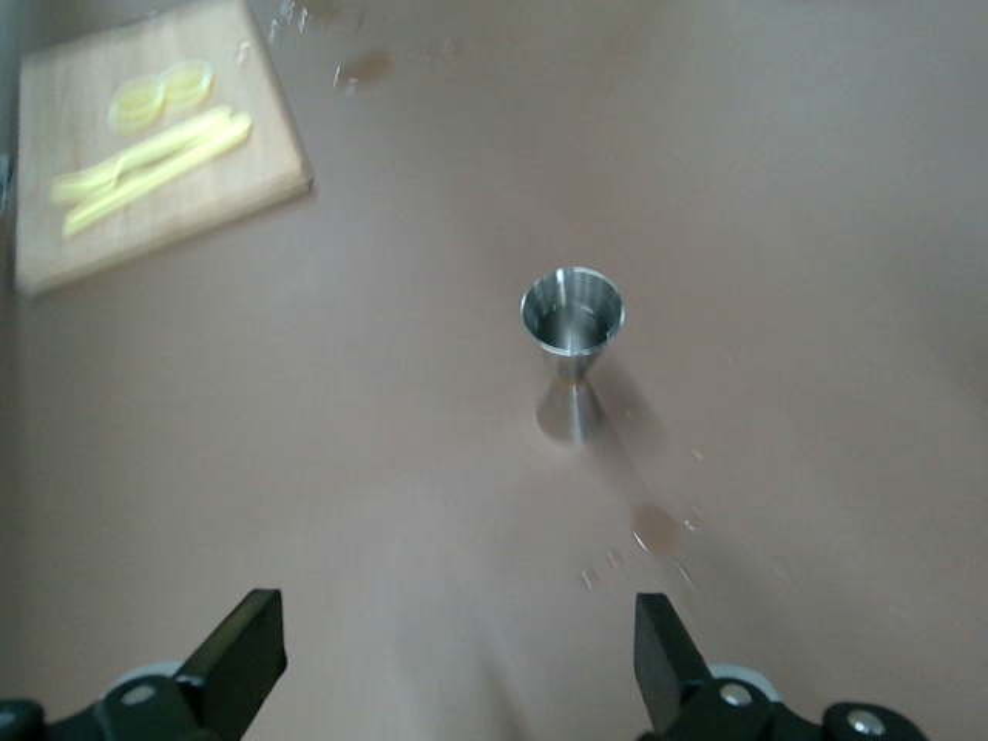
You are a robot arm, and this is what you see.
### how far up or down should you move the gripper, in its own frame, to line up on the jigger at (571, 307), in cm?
Up by 8.5 cm

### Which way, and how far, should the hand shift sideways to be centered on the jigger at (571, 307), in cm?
Right by 4.9 cm

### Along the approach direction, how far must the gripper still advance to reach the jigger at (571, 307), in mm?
~165 mm

